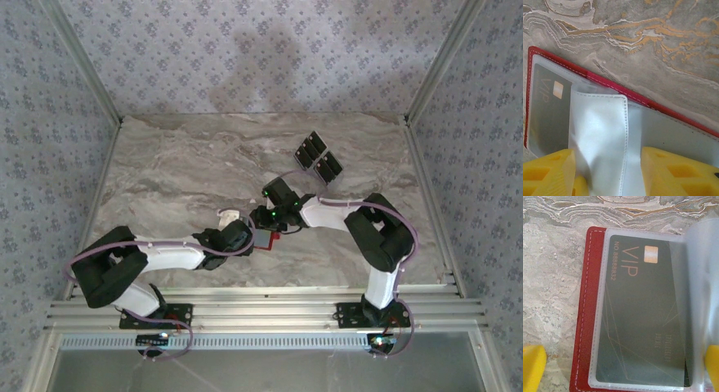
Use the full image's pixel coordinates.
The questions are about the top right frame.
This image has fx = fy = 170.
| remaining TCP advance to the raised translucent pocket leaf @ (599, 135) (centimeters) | 1 |
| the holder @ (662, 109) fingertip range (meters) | 0.04 |
